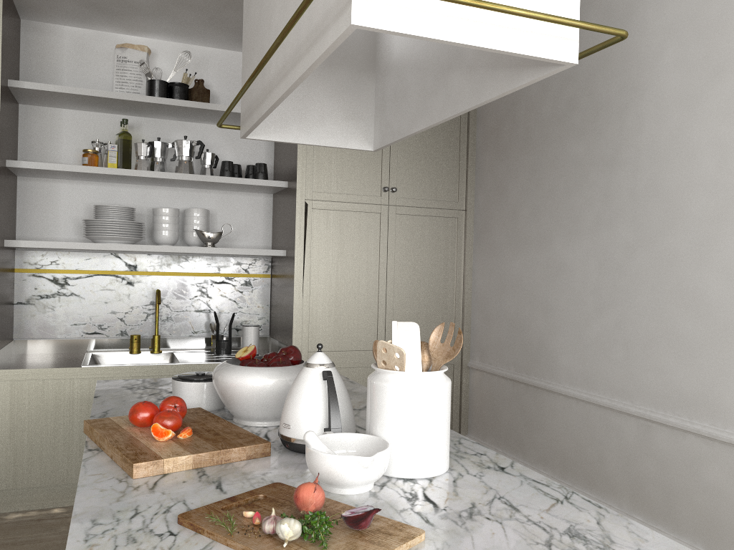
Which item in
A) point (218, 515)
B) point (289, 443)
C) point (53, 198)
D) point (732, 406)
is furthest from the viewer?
point (53, 198)

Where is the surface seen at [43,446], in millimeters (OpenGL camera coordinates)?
(-1461, -775, -2870)

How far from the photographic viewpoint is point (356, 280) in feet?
11.2

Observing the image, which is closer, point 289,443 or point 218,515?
point 218,515

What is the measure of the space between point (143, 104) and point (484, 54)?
2.38 meters

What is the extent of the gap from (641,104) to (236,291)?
7.60ft

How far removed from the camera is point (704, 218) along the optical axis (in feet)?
7.25

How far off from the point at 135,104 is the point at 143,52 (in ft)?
1.13

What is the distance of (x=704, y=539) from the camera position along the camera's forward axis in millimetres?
2180

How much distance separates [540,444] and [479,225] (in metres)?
1.24

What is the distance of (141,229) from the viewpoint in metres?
3.24

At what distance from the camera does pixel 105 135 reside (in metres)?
3.43

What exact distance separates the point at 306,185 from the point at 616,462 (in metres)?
1.95

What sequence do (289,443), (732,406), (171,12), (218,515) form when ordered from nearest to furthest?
(218,515)
(289,443)
(732,406)
(171,12)

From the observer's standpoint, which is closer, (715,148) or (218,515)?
(218,515)

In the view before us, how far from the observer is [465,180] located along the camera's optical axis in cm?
365

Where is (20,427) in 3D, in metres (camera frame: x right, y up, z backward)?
(-1.55, -0.68, -2.83)

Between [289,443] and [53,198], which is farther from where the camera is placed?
[53,198]

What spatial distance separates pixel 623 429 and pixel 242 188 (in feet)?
7.46

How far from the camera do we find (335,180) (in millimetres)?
3371

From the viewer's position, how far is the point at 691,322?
225 cm

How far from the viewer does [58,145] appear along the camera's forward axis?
3343mm

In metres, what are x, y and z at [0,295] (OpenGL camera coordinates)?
(-1.66, -0.09, -2.89)
